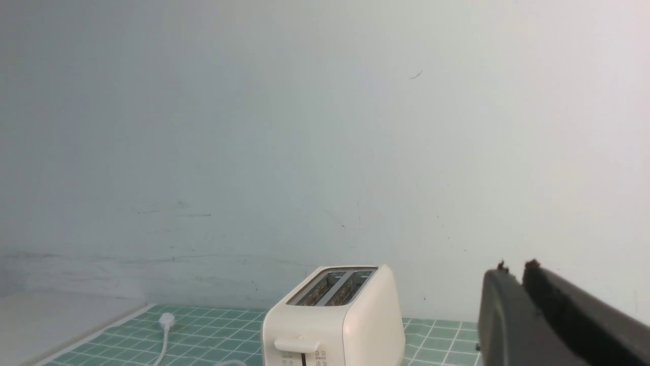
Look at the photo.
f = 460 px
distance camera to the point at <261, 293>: 1049 mm
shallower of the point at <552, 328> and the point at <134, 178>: the point at <552, 328>
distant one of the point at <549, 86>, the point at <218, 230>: the point at <218, 230>
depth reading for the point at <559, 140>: 722 mm
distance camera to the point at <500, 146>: 762 mm
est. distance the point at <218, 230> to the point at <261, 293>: 175 mm
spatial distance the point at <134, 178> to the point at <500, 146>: 861 mm
